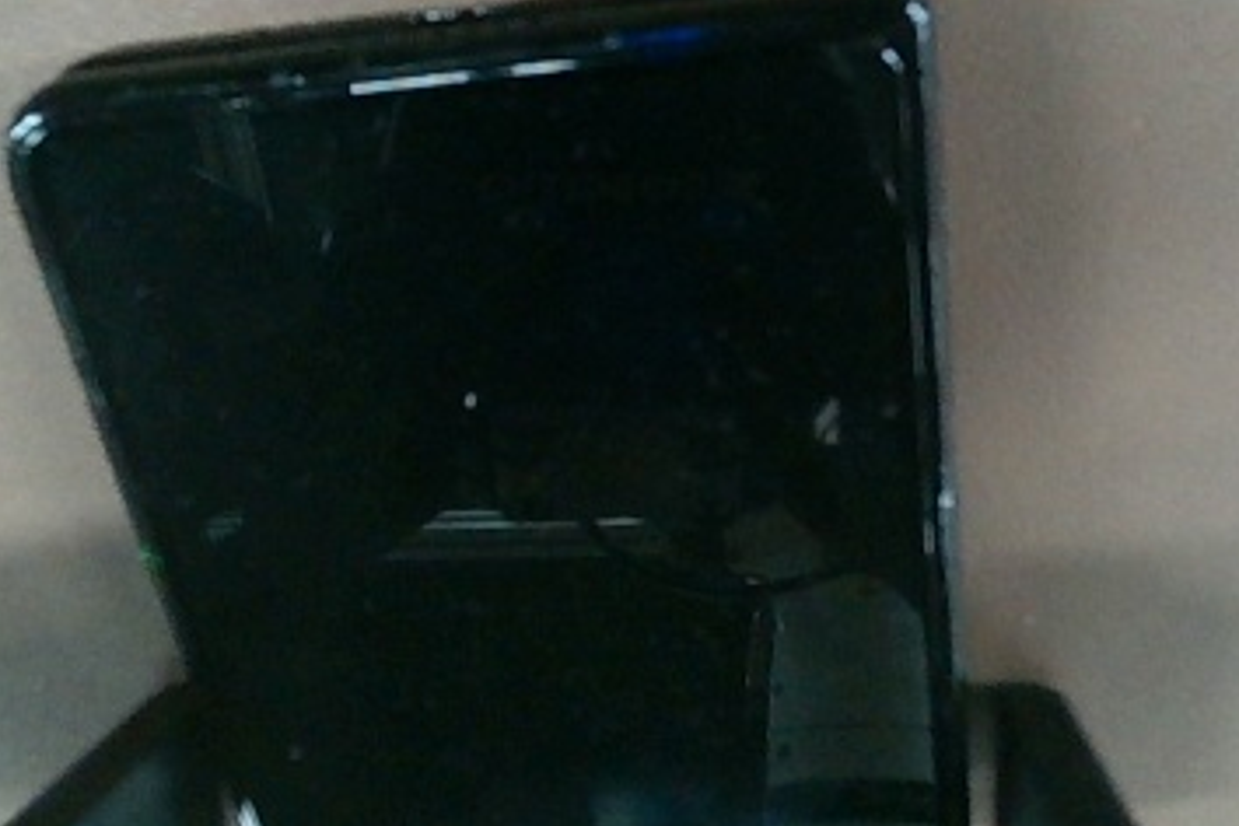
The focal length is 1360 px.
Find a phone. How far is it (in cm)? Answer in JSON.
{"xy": [509, 344], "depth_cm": 10.9}
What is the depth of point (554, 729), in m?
0.125
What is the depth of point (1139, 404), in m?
0.126
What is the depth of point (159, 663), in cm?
13.6
